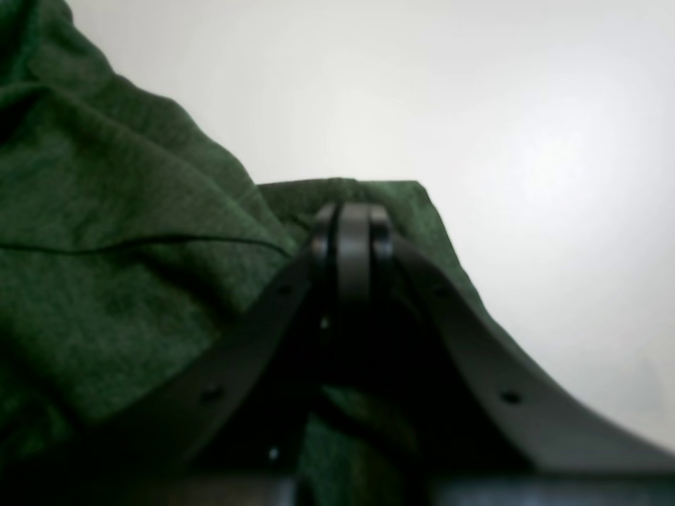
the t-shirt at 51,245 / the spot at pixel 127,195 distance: 3 cm
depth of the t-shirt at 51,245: 13 cm
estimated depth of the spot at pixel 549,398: 6 cm
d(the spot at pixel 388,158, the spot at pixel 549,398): 12 cm
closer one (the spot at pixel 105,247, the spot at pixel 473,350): the spot at pixel 473,350
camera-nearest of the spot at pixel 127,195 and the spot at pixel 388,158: the spot at pixel 127,195
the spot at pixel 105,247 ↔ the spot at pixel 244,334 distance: 8 cm
